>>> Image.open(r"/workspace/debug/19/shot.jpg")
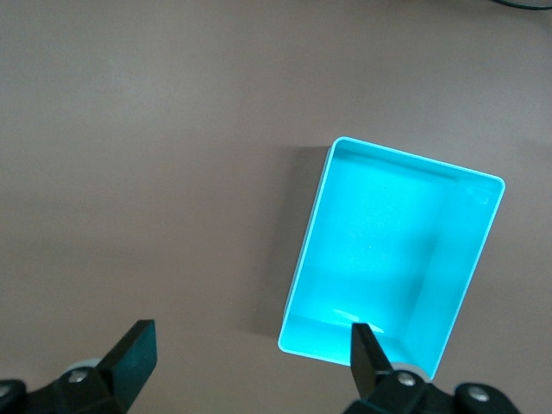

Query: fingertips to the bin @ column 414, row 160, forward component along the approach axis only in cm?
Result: 33
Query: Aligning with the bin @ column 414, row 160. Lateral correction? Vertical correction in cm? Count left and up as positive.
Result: (-21, 9)
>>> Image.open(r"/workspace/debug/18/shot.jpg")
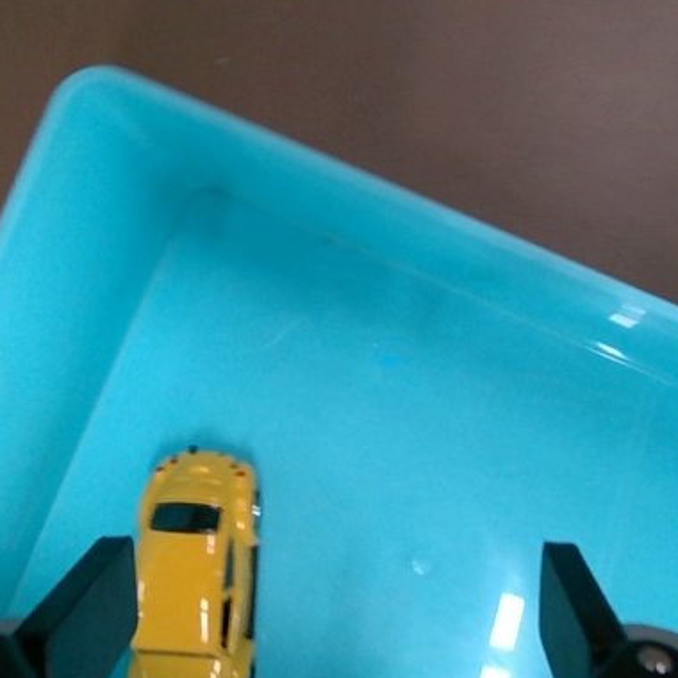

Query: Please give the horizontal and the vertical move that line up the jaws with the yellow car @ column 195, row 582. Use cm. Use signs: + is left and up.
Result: (6, -5)
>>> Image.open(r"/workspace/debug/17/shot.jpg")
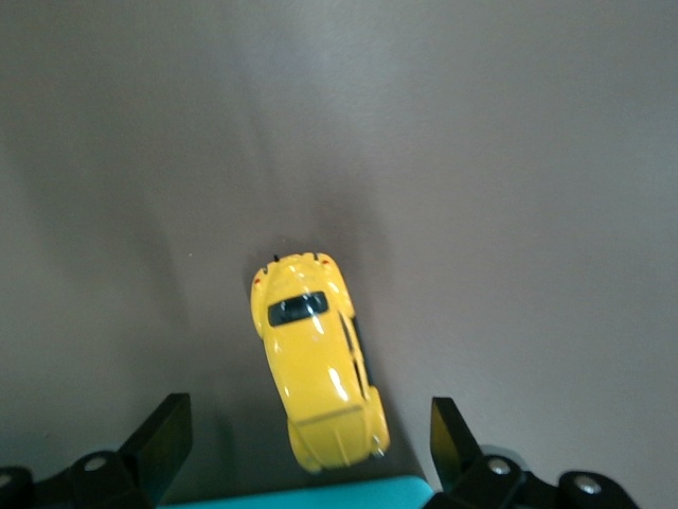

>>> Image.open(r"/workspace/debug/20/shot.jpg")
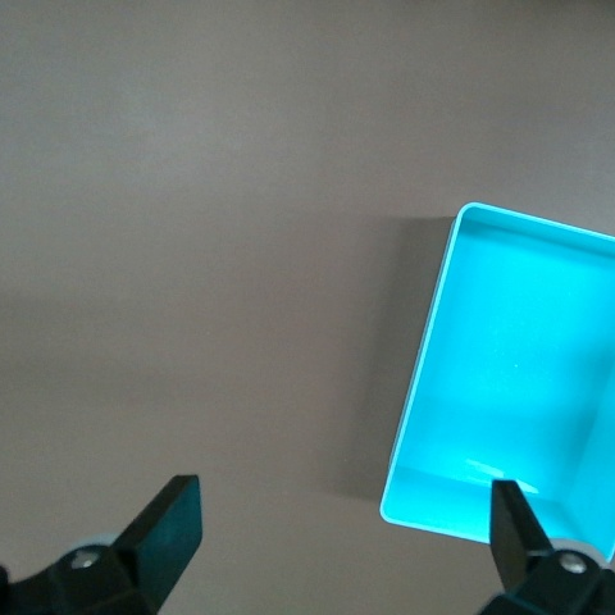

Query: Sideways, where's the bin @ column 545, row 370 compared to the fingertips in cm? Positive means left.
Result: -20
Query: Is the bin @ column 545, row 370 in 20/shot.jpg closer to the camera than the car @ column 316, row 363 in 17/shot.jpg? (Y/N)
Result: N.
